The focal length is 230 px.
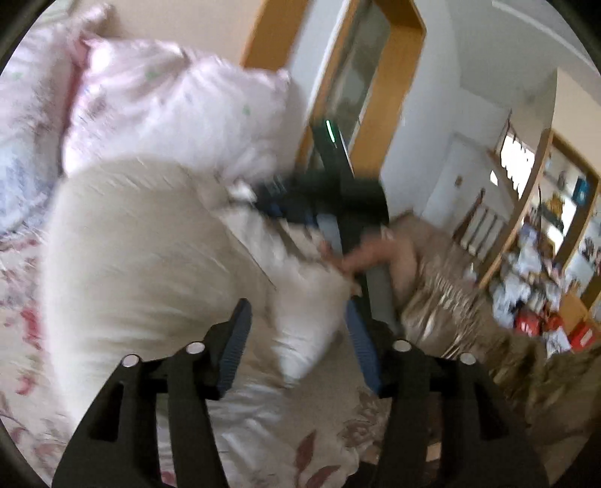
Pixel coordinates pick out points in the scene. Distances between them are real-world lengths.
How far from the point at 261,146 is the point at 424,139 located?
8.641 feet

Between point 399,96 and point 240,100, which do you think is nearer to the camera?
point 240,100

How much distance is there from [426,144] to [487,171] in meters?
1.959

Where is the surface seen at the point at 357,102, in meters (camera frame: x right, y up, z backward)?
(0.446, 1.091, -1.502)

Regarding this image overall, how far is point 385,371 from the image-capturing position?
0.216 feet

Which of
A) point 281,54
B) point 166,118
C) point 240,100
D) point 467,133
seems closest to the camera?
point 166,118

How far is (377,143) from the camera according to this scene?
5.222 ft

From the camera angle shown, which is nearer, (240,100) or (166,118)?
(166,118)

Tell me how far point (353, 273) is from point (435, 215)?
14.884ft

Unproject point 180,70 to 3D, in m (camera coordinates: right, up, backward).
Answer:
(-0.240, 0.351, -0.320)

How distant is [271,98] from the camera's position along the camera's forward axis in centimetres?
50.0

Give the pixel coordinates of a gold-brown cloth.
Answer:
(443, 300)

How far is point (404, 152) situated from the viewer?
2.040 metres

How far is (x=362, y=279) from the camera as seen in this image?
20.4 centimetres

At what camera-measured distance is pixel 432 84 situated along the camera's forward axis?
77.26 inches

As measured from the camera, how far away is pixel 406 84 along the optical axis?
1.304 metres

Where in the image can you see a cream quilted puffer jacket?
(150,255)

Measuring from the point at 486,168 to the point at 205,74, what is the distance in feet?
15.151

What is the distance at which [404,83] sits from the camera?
4.286ft
